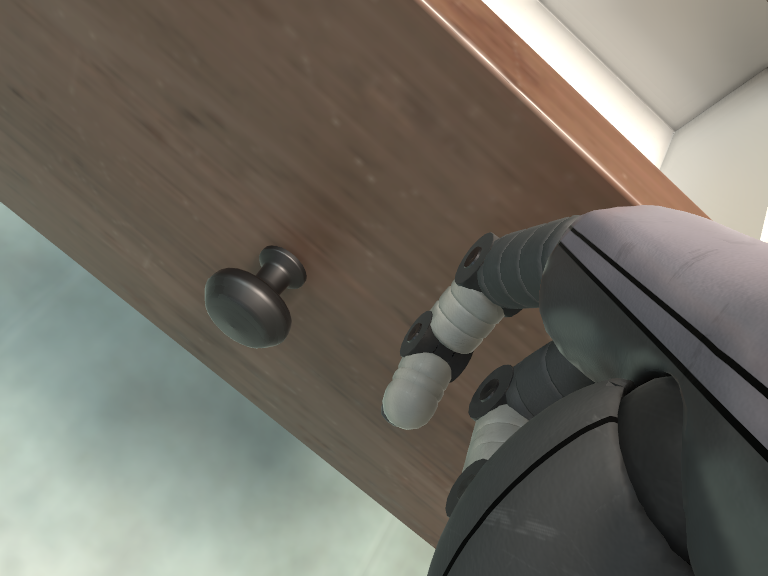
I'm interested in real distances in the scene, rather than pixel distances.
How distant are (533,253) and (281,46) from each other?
0.312ft

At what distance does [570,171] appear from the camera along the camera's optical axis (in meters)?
0.17

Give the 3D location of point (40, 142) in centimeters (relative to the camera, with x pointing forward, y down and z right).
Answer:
(28.2, -6.0, -14.1)

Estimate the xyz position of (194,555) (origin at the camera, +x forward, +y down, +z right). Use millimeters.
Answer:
(857, 335, -237)

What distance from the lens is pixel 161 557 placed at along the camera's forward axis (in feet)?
2.75

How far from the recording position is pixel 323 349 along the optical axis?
0.29 meters

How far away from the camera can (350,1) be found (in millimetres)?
166

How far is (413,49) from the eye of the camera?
6.56 inches

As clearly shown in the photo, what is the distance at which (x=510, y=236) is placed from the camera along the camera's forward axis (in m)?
0.16

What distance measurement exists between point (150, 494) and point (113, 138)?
2.327ft

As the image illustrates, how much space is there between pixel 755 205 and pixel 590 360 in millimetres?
359

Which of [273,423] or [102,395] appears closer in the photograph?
[102,395]

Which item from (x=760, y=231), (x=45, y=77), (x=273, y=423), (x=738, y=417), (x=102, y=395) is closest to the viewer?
(x=738, y=417)

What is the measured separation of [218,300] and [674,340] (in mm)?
181

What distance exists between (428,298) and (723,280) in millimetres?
154

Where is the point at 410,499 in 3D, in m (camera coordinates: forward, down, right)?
(0.349, 0.108, 0.014)

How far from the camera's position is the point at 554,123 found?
0.16 metres

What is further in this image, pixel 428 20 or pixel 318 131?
pixel 318 131

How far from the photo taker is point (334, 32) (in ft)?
0.57

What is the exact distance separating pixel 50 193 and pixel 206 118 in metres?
0.13

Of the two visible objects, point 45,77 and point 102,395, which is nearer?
point 45,77

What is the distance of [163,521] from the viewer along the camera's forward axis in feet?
2.81

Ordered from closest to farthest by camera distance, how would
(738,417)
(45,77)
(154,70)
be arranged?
(738,417), (154,70), (45,77)
